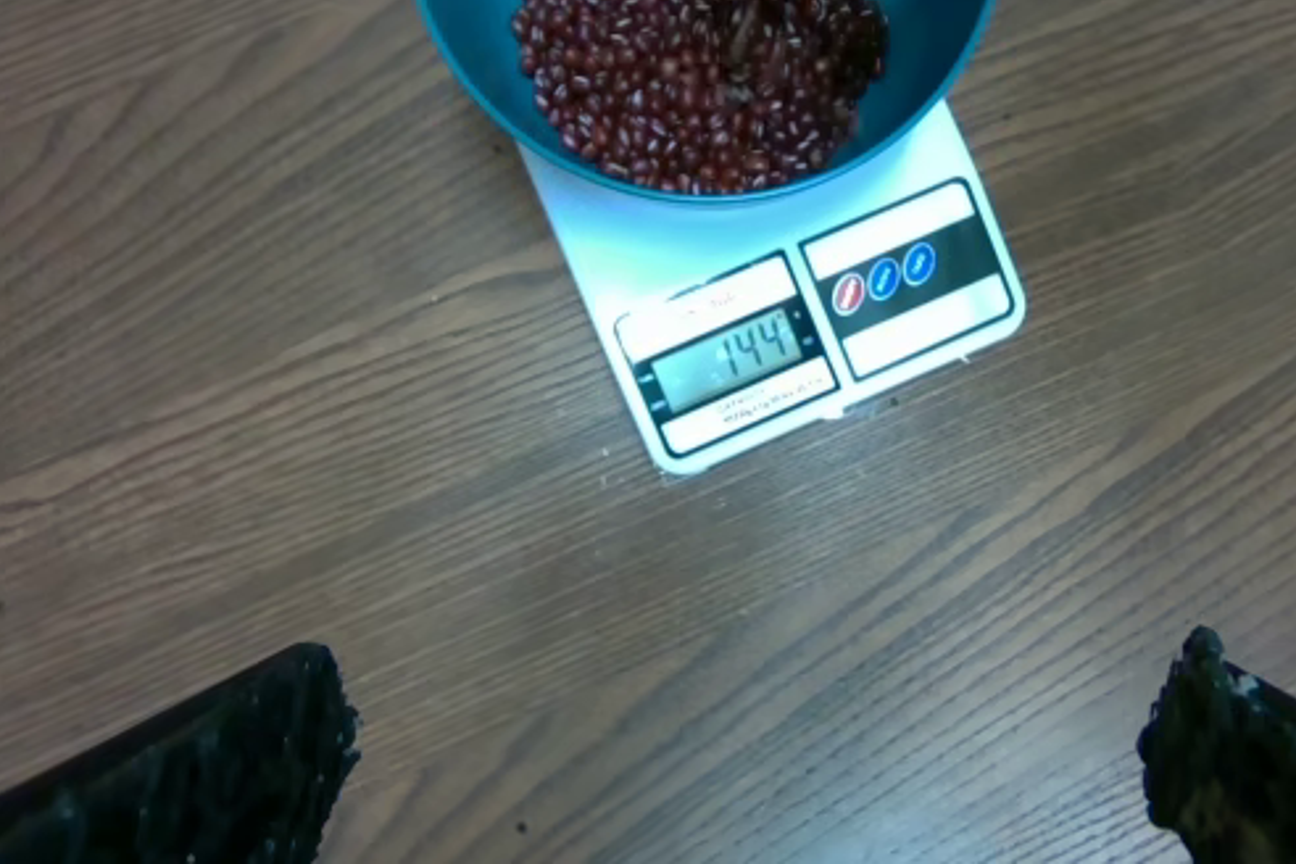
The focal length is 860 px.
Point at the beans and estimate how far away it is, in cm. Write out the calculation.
Pixel: (686, 61)
Edge pixels: (520, 55), (883, 55)
Apparent size = 883 - 520 = 363 px
Physical size: about 12.3 cm
Distance from the camera = focal length * physical size / apparent size = 860 * 12.3 / 363 = 29.1 cm
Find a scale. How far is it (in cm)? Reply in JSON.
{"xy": [936, 312], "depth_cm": 32.1}
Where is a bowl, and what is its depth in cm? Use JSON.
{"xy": [960, 35], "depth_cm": 25.5}
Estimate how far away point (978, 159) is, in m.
0.34
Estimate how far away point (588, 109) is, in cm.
27.7
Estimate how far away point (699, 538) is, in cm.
32.8
